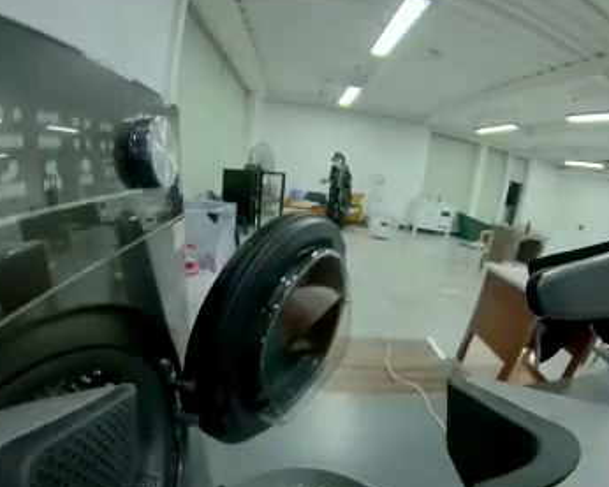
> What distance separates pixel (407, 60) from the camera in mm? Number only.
3291
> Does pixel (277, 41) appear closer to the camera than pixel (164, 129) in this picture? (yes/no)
no
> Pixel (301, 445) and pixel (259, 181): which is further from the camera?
pixel (259, 181)
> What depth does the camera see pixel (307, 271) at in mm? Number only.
432
